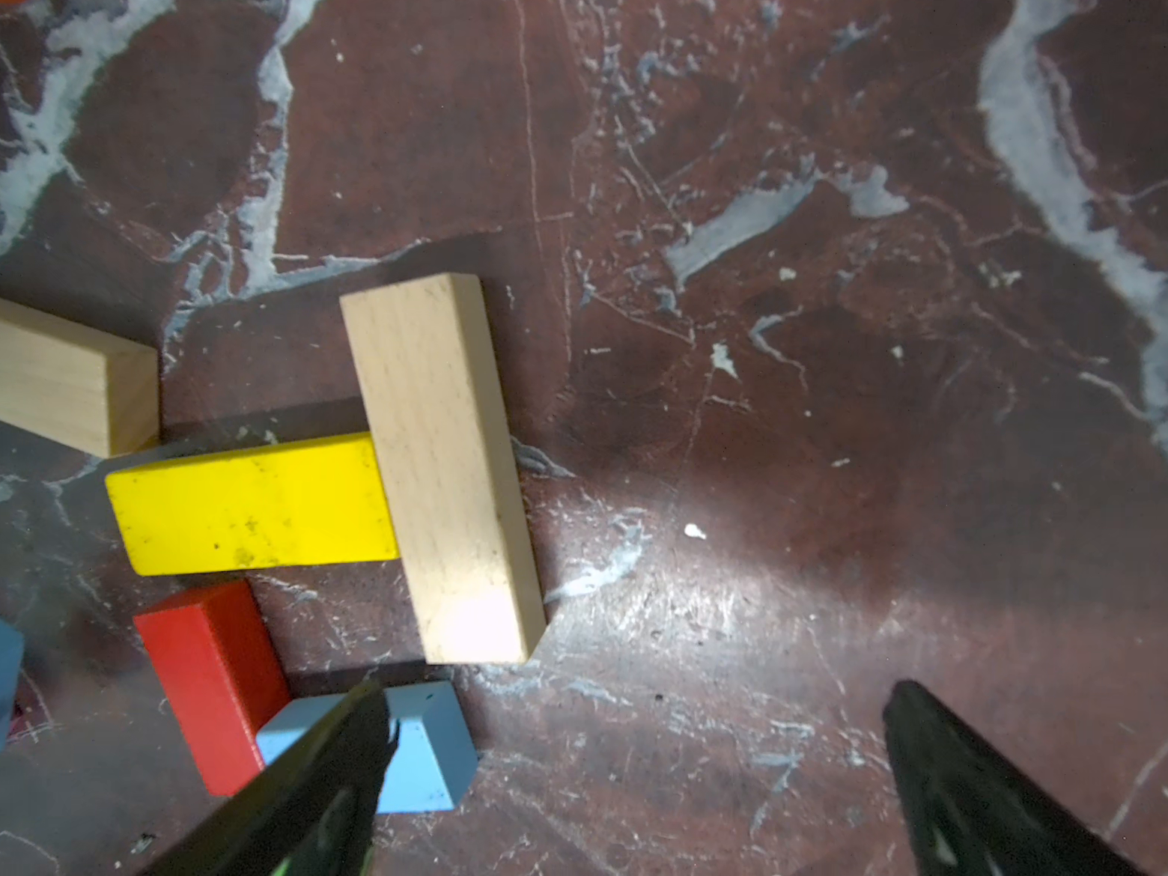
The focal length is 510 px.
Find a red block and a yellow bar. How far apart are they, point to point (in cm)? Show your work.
Red block: at (204, 634), depth ≈ 14.8 cm
Yellow bar: at (289, 503), depth ≈ 13.3 cm
Offset across the image ≈ 5.3 cm
Depth offset = 14.8 − 13.3 = 1.5 cm
Total distance = √(offset across the image² + depth offset²) = √(5.3² + 1.5²) = 5.5 cm
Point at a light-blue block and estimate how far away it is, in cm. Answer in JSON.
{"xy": [433, 761], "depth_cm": 13.9}
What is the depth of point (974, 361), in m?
0.106
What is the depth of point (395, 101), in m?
0.120
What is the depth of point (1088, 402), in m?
0.103
